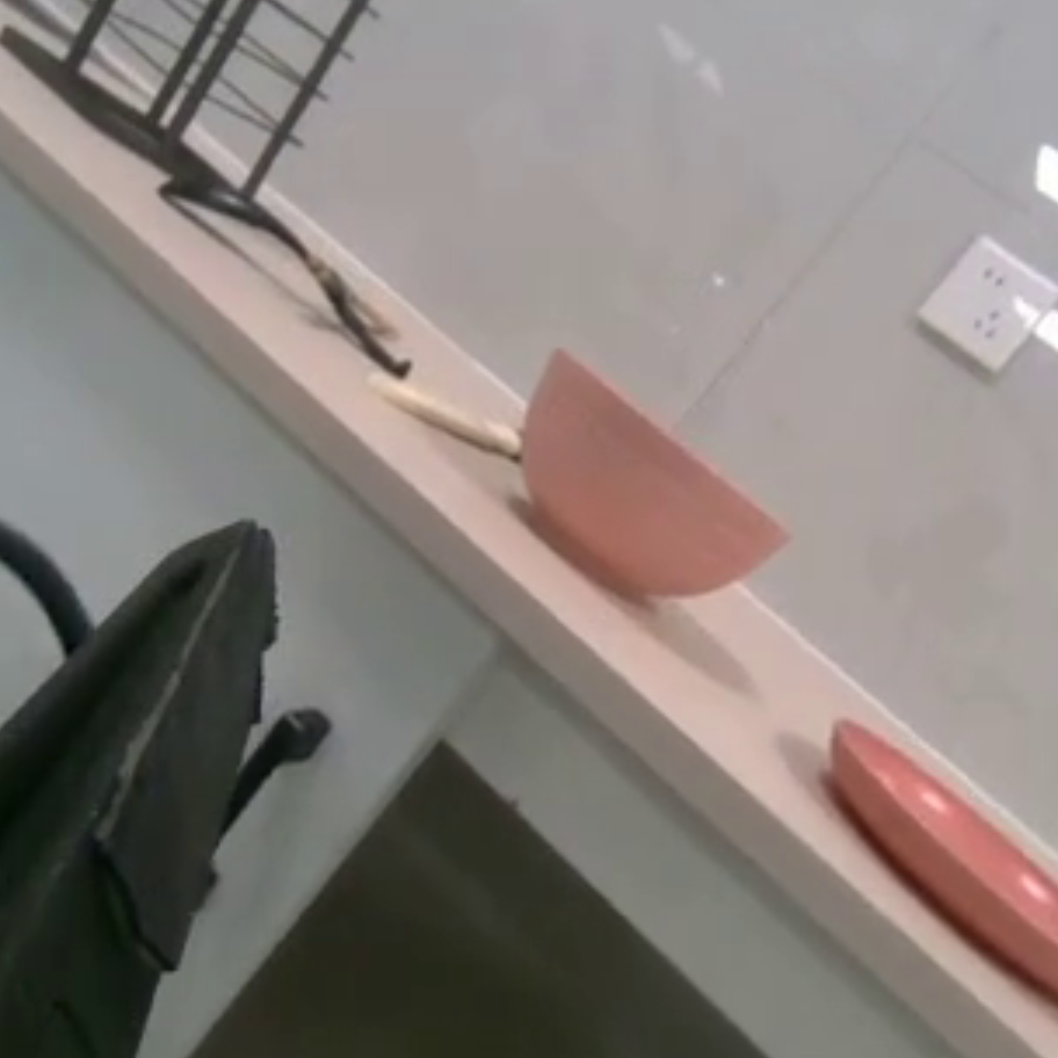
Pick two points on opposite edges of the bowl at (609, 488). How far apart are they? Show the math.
Real size ≈ 11.9 cm
Endpoints: (526, 421), (727, 582)
Size in pixels = √((727 - 526)² + (582 - 421)²) = 258 px
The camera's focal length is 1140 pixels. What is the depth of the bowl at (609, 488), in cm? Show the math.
Distance from the camera = focal length · real size / size in pixels = 1140 · 11.9 / 258 = 52.6 cm
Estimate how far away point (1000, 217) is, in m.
0.932
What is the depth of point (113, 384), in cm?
48.6
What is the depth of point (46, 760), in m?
0.091
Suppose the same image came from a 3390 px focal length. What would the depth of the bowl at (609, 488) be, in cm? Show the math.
Distance from the camera = focal length · real size / size in pixels = 3390 · 11.9 / 258 = 156.4 cm
